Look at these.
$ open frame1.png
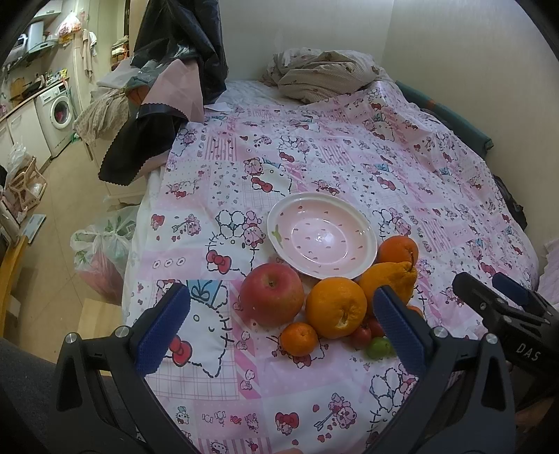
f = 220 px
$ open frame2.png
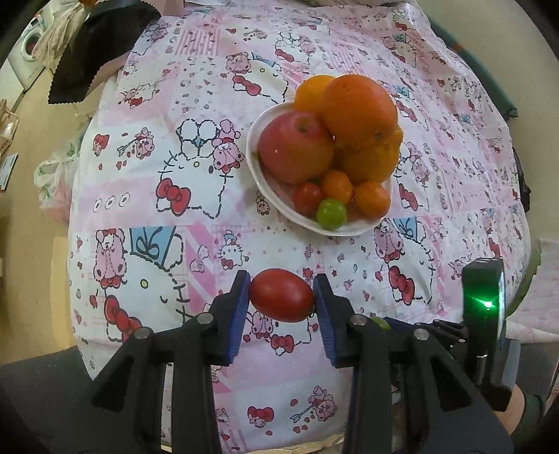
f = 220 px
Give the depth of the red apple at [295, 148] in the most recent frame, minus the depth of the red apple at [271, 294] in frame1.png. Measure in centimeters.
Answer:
-4.0
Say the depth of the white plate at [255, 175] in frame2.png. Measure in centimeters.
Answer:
21.5
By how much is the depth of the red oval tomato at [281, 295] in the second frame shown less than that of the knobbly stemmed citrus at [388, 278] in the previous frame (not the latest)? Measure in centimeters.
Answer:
14.7
